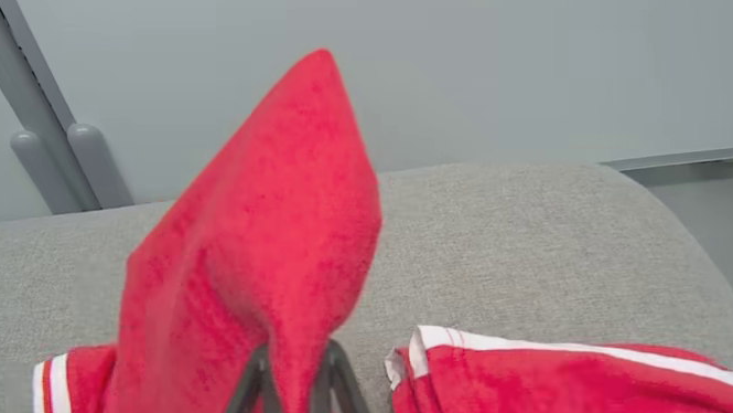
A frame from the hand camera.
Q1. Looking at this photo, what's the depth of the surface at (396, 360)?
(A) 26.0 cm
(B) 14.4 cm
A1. A

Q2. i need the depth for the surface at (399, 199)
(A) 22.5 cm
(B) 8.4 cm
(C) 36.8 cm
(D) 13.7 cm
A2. C

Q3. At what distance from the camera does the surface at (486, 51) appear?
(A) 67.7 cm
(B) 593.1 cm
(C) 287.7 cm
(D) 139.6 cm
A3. A

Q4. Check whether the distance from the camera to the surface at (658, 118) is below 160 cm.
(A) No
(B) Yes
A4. B

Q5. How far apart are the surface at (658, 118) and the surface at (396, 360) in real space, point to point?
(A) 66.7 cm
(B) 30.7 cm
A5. A

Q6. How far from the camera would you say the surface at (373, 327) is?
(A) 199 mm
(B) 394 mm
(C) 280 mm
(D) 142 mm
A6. C

